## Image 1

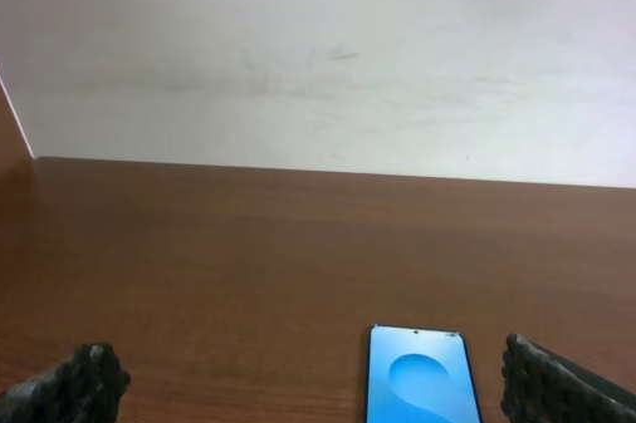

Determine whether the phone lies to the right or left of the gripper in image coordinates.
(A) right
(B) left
A
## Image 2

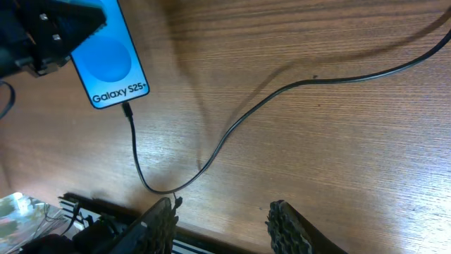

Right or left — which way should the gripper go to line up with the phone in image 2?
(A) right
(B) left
B
